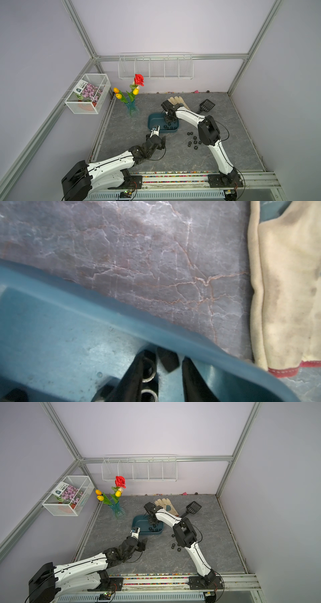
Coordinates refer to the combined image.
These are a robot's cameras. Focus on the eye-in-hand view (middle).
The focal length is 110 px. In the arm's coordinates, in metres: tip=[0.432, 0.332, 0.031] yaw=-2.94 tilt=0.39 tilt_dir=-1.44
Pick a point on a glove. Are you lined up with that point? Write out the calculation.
Glove: at (286, 288)
Going straight down, the gripper lands at: (161, 360)
Gap right in the image ≈ 0.103 m
Gap up in the image ≈ 0.061 m
Image right, in the arm's axes = (cos(yaw), sin(yaw)) = (cos(-2.94), sin(-2.94)) = (-0.980, -0.200)
Image up, in the arm's axes = (-sin(yaw), cos(yaw)) = (0.200, -0.980)
Move = gap right * image right + gap up * image up = 0.103 * (-0.980, -0.200) + 0.061 * (0.200, -0.980) = (-0.089, -0.080) m
New position = tip + move = (0.432, 0.332) + (-0.089, -0.080) = (0.343, 0.252) m
Length of the move = sqrt((-0.089)^2 + (-0.080)^2) = 0.120 m
Lined up (within 0.02 m)? 0.120 >= 0.02, so no
